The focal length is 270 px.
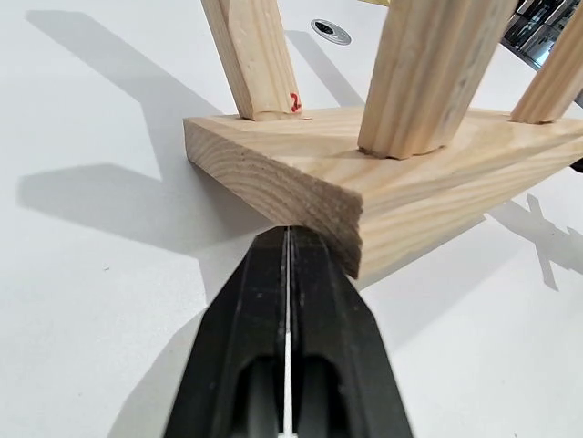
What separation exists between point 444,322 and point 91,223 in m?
0.209

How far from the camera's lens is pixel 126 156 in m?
0.165

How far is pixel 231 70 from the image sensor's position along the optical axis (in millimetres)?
144

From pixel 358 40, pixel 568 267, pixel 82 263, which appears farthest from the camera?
pixel 358 40

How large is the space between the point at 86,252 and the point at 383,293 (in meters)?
0.161

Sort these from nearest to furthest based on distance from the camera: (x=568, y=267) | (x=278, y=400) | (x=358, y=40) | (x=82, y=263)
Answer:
1. (x=278, y=400)
2. (x=82, y=263)
3. (x=568, y=267)
4. (x=358, y=40)

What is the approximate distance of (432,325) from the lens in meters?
0.170

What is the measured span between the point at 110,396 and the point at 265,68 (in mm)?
162

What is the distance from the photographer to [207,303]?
0.135 metres

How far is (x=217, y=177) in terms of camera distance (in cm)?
15.3

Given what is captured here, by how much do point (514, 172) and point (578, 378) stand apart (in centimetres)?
17.2

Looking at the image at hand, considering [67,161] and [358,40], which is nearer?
[67,161]

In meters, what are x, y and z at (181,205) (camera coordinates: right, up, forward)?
(-0.063, 0.012, 0.159)

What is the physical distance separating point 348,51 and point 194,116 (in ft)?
0.890

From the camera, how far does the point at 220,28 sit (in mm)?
132

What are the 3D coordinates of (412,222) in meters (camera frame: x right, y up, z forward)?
(0.038, 0.002, 0.087)

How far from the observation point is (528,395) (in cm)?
16.6

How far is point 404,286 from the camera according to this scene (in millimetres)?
180

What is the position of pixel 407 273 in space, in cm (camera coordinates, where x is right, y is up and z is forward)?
(8.0, -3.1, 18.7)

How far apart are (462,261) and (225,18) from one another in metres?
0.221

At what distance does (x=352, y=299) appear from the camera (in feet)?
0.207

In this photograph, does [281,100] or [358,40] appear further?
[358,40]
